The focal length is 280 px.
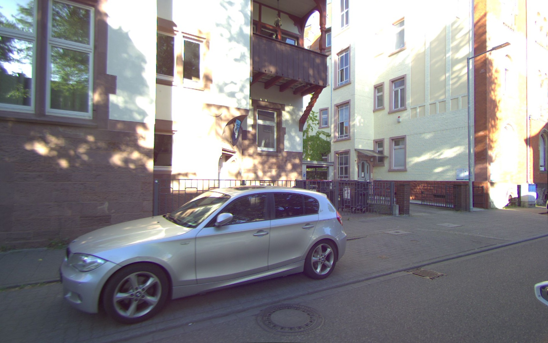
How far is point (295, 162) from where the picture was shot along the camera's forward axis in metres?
12.9

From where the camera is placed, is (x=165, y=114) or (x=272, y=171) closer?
(x=165, y=114)

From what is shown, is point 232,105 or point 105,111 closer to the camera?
point 105,111

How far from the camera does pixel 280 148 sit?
41.1 ft

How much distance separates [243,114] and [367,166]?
1413 centimetres

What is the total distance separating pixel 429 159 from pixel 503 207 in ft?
14.9

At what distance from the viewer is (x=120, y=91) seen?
626 centimetres

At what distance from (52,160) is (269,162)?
7853 millimetres

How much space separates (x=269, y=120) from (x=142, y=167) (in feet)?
22.8

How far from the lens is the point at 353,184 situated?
10037 mm

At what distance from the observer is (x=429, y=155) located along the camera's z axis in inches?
688

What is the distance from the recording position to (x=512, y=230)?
8408 millimetres

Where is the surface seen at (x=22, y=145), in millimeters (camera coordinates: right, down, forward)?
(-4890, -528, 5426)

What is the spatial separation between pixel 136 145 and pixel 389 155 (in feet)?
57.9

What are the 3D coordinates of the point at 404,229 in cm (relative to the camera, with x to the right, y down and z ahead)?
(369, 153, 805)

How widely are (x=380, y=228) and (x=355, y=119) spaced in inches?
539

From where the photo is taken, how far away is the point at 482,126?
1494 cm

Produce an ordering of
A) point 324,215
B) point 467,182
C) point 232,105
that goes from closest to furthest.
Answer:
point 324,215 < point 232,105 < point 467,182

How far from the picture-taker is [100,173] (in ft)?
19.9

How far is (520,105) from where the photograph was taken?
17.4 metres

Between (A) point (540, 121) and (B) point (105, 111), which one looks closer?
(B) point (105, 111)

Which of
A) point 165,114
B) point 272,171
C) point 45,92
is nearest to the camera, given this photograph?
point 45,92

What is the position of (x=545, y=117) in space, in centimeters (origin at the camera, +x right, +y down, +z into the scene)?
(1835, -363, 1913)
